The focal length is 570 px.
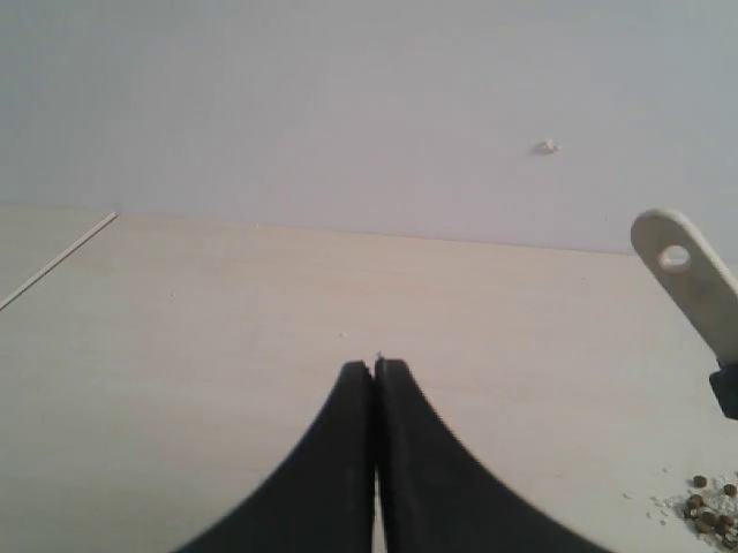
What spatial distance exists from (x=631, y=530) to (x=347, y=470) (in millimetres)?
342

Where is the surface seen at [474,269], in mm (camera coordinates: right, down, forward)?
(121, 20, 639)

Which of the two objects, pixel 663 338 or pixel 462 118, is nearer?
pixel 663 338

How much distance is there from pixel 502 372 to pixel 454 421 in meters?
0.076

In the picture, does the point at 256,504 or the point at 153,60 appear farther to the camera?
the point at 153,60

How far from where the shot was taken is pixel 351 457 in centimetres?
8.0

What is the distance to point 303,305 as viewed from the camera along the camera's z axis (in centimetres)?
55.2

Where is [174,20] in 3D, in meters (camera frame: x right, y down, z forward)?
(-0.199, -0.239, 0.593)

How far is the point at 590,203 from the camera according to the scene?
0.660 meters

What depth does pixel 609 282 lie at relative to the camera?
0.622 meters

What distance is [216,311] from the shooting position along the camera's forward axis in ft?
1.764

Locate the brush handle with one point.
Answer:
(679, 269)

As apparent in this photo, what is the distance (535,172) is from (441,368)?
28.5 centimetres

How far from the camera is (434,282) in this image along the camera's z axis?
0.605 meters

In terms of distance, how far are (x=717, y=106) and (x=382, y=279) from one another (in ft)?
1.279

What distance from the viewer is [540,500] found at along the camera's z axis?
14.19 inches

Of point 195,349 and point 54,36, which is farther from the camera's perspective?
point 54,36

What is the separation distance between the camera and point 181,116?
0.648 m
